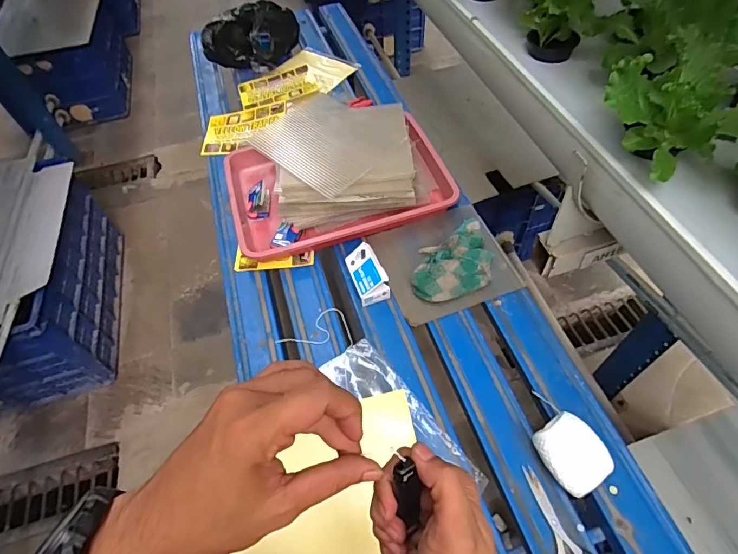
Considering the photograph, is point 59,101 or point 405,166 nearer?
point 405,166

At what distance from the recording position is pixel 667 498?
0.911m

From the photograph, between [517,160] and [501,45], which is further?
[517,160]

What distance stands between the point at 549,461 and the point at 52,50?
2.648 m

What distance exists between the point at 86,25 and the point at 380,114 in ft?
7.129

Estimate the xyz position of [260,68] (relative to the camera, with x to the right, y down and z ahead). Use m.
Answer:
(-0.287, -0.555, 1.148)

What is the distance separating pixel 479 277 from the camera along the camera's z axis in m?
0.710

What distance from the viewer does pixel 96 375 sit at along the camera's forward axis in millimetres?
1496

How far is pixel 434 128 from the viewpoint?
5.206 ft

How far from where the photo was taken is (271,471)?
0.231 metres

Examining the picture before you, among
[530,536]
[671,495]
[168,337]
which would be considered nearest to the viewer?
[530,536]

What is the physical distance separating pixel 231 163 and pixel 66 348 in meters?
0.935

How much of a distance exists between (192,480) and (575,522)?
0.504m

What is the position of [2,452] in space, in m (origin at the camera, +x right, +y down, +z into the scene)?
(-1.230, 0.588, 1.449)

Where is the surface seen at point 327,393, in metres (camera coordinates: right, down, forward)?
(-0.023, 0.062, 0.232)

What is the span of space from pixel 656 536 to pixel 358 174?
667 millimetres

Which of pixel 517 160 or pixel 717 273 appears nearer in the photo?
pixel 717 273

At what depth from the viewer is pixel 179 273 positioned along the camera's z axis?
181.2cm

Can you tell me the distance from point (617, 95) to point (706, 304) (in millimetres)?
253

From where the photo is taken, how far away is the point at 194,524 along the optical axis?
217mm

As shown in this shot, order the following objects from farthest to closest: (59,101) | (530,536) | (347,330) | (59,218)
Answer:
(59,101), (59,218), (347,330), (530,536)

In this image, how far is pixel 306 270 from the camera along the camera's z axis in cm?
78.4

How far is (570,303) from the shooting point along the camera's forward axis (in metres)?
1.668
